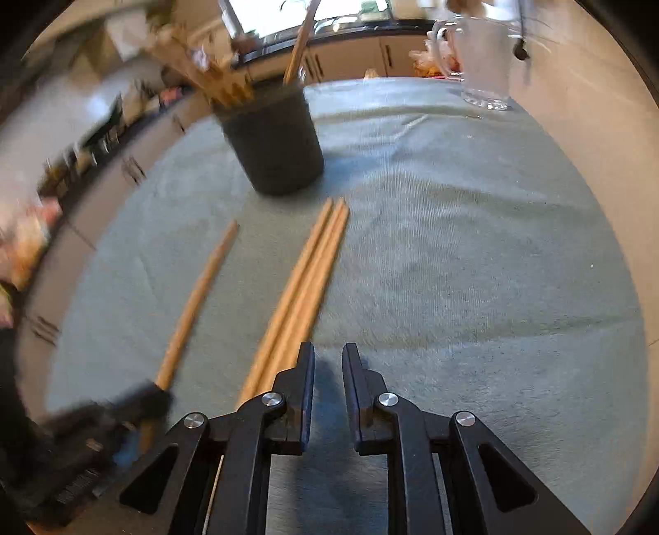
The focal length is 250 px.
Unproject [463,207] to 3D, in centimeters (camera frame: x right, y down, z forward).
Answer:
(10.6, -5.9, 16.7)

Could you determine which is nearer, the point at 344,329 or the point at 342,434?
the point at 342,434

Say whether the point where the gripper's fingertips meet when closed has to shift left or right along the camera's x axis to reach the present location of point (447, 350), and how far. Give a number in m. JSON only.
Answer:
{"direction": "right", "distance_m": 0.065}

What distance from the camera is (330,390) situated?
12.9 cm

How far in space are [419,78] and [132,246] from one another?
56.5 centimetres

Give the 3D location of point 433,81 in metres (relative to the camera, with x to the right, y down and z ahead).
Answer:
(0.203, -0.380, 0.325)

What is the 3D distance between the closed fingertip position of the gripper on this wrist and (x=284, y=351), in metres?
0.03

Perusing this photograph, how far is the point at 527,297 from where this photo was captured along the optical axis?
0.399ft

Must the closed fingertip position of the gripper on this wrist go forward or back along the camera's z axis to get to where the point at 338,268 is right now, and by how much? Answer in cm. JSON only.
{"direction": "forward", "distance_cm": 3.9}

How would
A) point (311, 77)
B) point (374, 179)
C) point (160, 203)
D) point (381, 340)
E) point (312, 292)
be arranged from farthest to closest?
point (311, 77) > point (160, 203) > point (374, 179) > point (312, 292) > point (381, 340)

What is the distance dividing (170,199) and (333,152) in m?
0.23

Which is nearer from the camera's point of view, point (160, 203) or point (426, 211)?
point (426, 211)

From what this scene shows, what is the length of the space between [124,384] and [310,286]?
194mm

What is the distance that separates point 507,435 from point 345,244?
0.525 feet

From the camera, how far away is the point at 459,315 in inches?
5.15

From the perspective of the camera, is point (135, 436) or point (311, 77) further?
point (311, 77)

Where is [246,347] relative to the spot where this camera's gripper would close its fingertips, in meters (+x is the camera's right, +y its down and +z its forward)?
(-0.052, 0.004, 0.026)

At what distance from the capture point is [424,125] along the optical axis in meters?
0.24

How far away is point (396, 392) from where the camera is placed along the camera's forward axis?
11.9 cm

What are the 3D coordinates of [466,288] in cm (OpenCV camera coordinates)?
(8.6, 0.2, 13.7)

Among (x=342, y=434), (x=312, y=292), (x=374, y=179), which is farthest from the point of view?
(x=374, y=179)

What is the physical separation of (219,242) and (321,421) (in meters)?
0.17

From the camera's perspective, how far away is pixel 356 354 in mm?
109

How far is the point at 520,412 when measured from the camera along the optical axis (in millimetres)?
92

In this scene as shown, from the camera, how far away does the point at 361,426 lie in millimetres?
71

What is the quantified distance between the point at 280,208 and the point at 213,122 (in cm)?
43.7

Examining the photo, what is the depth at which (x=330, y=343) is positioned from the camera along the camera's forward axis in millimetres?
143
